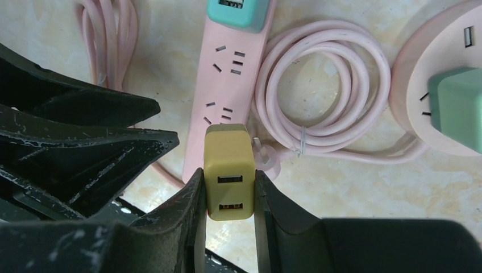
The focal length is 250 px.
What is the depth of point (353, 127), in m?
0.197
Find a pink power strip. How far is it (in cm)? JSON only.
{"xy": [228, 85], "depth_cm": 18.2}
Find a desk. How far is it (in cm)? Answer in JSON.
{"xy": [341, 188], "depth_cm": 24.2}
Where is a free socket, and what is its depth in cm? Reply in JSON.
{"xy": [219, 111], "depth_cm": 19.1}
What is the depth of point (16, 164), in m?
0.113
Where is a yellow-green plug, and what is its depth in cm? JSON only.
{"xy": [228, 153], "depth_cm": 12.3}
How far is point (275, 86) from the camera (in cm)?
18.2
